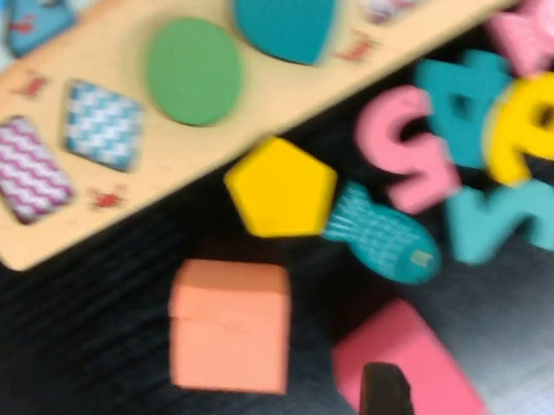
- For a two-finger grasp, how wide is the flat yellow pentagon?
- 3.9 cm.
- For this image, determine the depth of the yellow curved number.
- 22.7 cm.
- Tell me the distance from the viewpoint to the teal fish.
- 23.1 cm.
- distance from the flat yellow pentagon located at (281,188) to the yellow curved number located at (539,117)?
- 9.6 cm.
